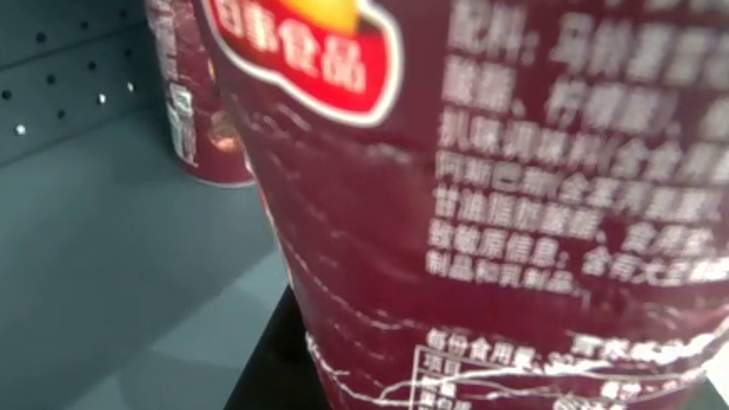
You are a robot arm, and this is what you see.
- Is it more than 500 millimeters from the camera to the surface at column 78, row 380?
A: Yes B: No
- B: No
- Estimate depth: the surface at column 91, row 404.
A: 237 millimeters B: 385 millimeters
- A: 237 millimeters
- what is distance of the surface at column 133, row 311 to the camera
A: 598 millimeters B: 274 millimeters C: 404 millimeters
- B: 274 millimeters
